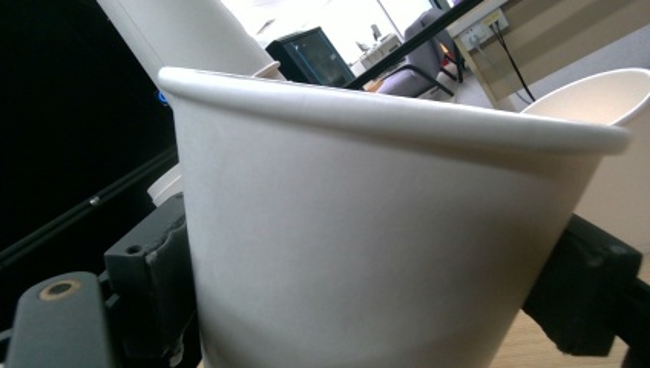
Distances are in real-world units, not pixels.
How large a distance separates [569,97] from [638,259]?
0.241 meters

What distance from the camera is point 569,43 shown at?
4.200 ft

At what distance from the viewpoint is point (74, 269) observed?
3.157 ft

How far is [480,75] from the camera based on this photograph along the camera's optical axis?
1442 mm

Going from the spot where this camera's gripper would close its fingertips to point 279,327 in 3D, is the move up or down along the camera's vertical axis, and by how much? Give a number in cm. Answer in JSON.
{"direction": "down", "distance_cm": 2.0}

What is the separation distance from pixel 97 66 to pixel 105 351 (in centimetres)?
151.1

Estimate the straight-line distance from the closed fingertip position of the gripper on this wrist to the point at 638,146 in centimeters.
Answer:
20.3

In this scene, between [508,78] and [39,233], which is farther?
[508,78]

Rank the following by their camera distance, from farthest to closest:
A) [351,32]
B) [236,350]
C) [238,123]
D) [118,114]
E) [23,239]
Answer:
[351,32] > [118,114] > [23,239] > [236,350] > [238,123]

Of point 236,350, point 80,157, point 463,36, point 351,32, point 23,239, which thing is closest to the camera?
point 236,350

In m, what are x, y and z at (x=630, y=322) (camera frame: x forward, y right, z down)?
(0.064, 0.059, 0.027)

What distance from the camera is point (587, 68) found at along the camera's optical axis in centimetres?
185.1

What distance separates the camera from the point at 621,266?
0.064 m

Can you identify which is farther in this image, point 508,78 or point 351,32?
point 351,32

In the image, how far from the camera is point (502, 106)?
150.5 centimetres

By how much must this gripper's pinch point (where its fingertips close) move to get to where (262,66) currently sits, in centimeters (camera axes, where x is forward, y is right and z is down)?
(11.6, -5.1, -8.7)

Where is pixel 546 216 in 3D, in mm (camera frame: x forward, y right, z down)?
(55, 37, 6)

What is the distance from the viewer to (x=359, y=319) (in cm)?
5.7

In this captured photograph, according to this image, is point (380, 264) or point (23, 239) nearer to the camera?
point (380, 264)

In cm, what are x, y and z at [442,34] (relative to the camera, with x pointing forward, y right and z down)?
(321.2, 114.7, -144.7)

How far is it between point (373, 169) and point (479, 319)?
0.038m

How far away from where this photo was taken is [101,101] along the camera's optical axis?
120.1 cm

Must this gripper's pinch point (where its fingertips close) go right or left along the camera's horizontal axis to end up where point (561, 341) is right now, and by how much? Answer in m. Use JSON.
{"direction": "right", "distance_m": 0.043}

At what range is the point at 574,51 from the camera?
1.287 meters

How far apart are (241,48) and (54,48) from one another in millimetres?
1322

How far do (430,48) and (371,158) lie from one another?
3686 mm

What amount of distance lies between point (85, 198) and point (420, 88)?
2924 mm
